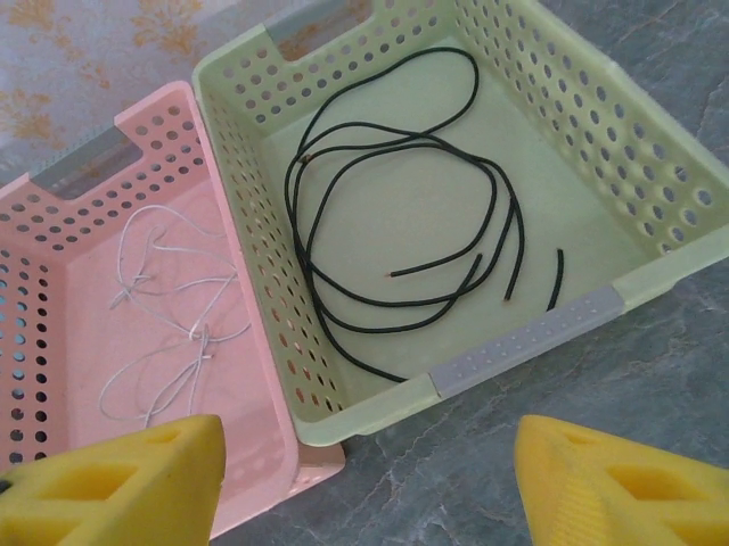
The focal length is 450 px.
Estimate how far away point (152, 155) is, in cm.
35.2
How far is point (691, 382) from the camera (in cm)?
22.1
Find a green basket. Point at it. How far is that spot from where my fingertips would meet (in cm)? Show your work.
Where the fingertips would meet: at (370, 436), depth ≈ 9.3 cm
Green basket: at (526, 334), depth ≈ 17.3 cm
Ahead = object depth − fingertip depth = 17.3 − 9.3 = 8.0 cm
Right of the fingertips ≈ 6.1 cm
Down from the fingertips ≈ -1.0 cm
Distance = √(ahead² + right² + down²) = √(8.0² + 6.1² + (-1.0)²) = 10.1 cm
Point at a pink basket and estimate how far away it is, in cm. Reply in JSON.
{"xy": [81, 166], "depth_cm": 33.8}
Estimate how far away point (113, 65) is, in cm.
35.1
